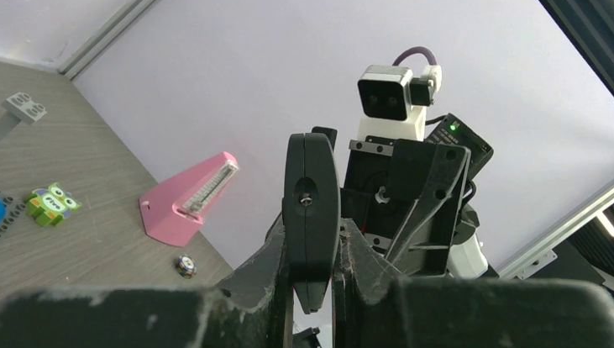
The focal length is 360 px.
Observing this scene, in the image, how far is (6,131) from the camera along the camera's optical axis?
0.421 meters

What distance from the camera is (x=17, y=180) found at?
1.728 feet

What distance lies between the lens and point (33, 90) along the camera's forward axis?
703 millimetres

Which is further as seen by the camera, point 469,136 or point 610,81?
point 610,81

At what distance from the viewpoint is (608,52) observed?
2.208 m

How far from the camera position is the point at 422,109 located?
0.309m

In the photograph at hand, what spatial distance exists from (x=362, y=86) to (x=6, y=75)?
694 mm

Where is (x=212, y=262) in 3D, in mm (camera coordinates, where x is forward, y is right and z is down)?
(803, -207, 195)

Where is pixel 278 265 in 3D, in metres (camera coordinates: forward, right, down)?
(0.093, -0.007, 0.023)

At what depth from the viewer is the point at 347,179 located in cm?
33.1

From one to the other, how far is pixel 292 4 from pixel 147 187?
51.9 centimetres

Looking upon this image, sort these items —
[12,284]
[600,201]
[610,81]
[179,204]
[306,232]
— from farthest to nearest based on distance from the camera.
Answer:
[610,81] → [600,201] → [179,204] → [12,284] → [306,232]

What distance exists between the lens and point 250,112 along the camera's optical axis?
85.8cm

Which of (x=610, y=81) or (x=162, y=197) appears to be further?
(x=610, y=81)

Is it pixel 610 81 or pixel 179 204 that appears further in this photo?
pixel 610 81

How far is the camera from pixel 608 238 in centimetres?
365.3

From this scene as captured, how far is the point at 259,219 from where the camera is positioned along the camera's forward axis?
2.880 ft

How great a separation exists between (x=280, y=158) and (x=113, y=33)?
476 millimetres

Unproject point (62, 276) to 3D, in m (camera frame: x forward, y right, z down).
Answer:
(0.477, -0.313, 0.131)

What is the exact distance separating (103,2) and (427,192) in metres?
0.825

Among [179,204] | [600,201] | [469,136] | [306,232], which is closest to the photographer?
[306,232]

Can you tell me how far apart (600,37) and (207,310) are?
298.3 cm

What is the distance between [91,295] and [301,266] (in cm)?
6.2
